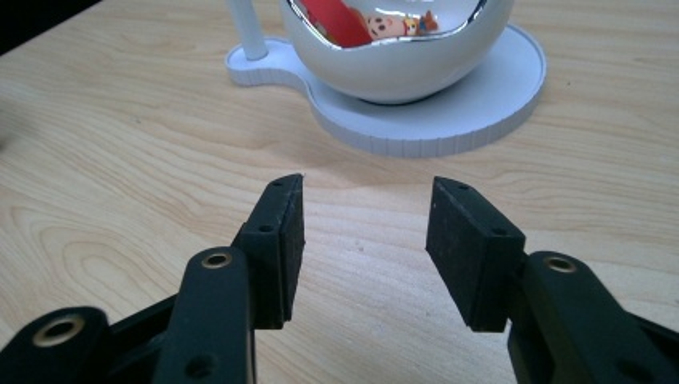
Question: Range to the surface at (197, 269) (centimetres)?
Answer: 6.7 centimetres.

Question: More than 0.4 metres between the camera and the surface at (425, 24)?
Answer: No.

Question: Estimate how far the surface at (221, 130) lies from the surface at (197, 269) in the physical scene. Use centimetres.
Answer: 22.1 centimetres.

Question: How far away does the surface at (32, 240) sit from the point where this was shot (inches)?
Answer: 9.0 inches.

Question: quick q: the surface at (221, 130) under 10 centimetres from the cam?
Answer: No.

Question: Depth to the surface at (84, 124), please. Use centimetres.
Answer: 31.1 centimetres.

